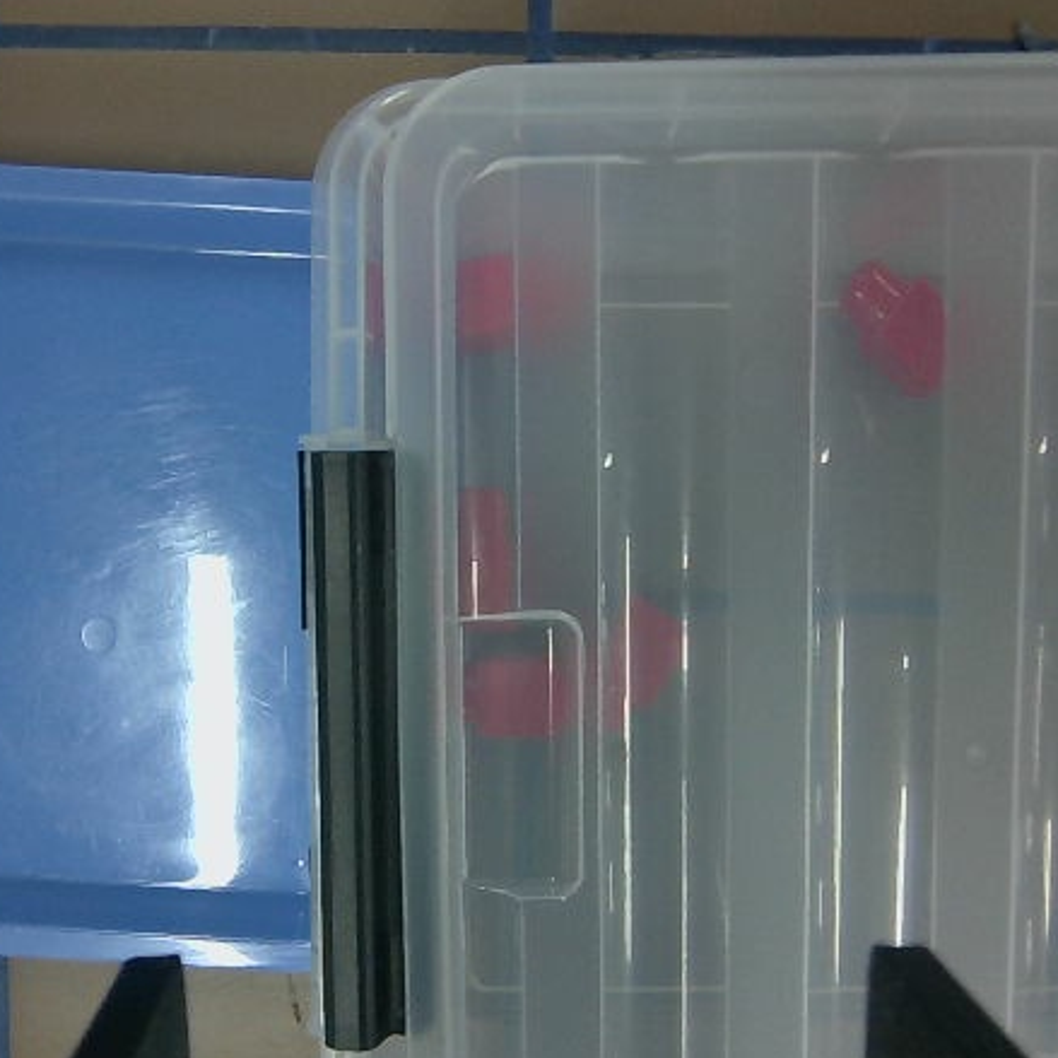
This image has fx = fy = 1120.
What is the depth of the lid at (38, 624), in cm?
46.1
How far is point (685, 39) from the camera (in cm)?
46.8
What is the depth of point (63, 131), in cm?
47.1
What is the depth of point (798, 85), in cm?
28.7
